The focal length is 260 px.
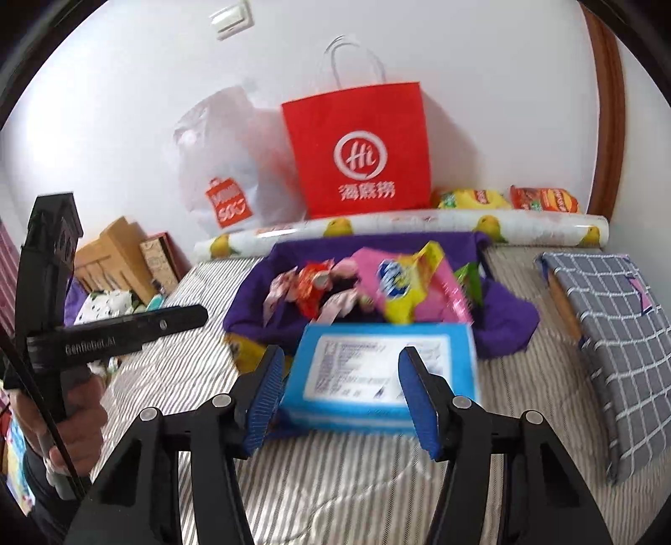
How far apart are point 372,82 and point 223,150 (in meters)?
0.300

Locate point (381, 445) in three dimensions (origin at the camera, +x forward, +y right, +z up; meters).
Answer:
(0.195, 0.036, -0.141)

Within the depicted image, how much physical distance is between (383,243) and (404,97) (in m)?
0.239

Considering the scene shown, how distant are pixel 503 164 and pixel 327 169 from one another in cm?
37.1

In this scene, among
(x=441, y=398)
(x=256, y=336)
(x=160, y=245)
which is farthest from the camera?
(x=160, y=245)

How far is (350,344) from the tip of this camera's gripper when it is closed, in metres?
0.092

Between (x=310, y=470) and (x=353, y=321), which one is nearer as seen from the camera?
(x=310, y=470)

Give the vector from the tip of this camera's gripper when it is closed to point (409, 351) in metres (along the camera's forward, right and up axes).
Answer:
(-0.017, 0.030, 0.007)

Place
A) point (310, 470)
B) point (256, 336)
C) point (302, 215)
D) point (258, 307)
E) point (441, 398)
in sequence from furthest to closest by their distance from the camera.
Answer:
1. point (302, 215)
2. point (258, 307)
3. point (256, 336)
4. point (310, 470)
5. point (441, 398)

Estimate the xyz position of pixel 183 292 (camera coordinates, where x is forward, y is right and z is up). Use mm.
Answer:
(456, -321, -15)

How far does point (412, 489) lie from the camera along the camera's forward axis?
0.158 meters

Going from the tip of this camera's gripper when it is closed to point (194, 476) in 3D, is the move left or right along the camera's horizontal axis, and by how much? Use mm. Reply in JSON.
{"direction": "left", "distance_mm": 38}

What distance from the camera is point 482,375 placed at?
0.226 meters

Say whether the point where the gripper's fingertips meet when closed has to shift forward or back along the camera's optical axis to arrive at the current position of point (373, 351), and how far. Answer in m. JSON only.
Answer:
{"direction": "forward", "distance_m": 0.081}

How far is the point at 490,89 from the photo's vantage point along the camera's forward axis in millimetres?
324

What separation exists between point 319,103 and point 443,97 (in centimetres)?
24.0

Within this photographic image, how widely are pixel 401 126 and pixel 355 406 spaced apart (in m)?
0.380

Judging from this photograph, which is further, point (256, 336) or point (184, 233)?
point (184, 233)

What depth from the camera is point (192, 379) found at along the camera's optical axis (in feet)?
0.934

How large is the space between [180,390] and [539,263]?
1.800 feet

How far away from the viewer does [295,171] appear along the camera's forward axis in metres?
0.479

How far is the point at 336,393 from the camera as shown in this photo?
0.187 m

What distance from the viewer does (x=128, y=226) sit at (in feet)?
2.236

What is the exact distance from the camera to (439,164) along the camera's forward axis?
462 millimetres

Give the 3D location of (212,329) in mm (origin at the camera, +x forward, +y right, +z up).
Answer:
(357, -196, -68)

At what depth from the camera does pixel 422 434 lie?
7.7cm

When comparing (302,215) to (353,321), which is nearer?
(353,321)
